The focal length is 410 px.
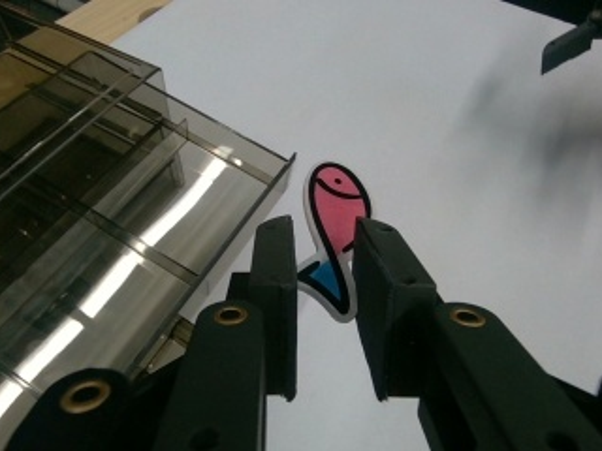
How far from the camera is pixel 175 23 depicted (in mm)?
411

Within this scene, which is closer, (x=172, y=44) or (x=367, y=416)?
(x=367, y=416)

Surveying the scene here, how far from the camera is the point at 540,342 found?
0.898ft

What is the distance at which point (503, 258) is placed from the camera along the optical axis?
306 millimetres

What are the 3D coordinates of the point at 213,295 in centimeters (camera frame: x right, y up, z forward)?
(-5.7, -4.6, 26.5)

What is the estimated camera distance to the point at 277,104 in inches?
14.34

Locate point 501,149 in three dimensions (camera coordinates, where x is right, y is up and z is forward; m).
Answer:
(0.176, 0.067, 0.365)

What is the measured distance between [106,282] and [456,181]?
0.276 m

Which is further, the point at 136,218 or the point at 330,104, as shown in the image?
the point at 330,104

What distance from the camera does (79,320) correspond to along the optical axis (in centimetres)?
24.7

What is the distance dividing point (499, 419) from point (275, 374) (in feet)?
0.143

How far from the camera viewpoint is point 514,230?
320 mm

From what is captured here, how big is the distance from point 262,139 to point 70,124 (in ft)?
0.561

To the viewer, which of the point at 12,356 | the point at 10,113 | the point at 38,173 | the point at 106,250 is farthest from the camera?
the point at 10,113

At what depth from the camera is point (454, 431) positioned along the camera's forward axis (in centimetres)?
6.5

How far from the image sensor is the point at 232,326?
0.225 feet

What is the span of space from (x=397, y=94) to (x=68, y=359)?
13.42 inches
